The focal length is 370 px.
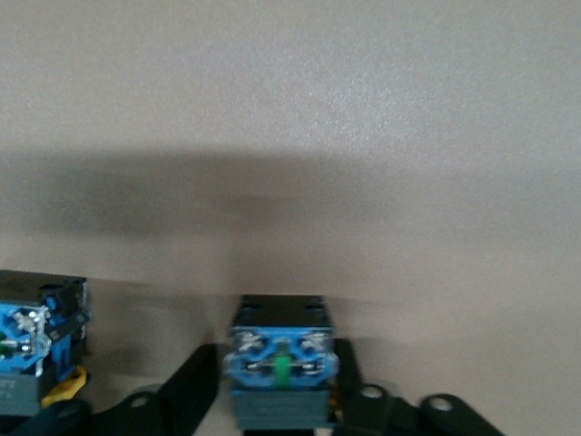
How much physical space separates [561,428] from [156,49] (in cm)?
23.5

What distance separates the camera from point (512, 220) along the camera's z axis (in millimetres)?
148

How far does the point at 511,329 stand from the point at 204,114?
154mm

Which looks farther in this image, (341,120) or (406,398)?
(406,398)

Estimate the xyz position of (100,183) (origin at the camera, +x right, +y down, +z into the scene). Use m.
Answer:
(-0.070, -0.013, 0.139)

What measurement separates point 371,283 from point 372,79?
7.9cm

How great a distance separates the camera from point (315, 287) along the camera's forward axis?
0.491 ft

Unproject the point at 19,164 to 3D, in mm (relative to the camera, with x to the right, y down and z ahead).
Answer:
(-98, -20, 136)

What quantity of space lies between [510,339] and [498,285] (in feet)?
0.09

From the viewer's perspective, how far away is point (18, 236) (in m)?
0.14

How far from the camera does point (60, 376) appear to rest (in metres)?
0.13

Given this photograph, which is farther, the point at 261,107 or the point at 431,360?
the point at 431,360

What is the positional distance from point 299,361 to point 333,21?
0.12 m

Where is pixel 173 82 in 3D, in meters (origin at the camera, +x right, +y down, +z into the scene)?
(-0.041, -0.048, 0.133)

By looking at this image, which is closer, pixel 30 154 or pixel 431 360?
pixel 30 154

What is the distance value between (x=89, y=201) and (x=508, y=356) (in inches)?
7.24

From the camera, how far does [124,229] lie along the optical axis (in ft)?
0.47

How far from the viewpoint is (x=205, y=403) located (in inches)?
5.62

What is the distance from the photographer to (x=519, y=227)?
14.8cm

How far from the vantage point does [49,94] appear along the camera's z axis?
13.2cm

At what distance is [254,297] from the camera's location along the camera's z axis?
0.487 feet
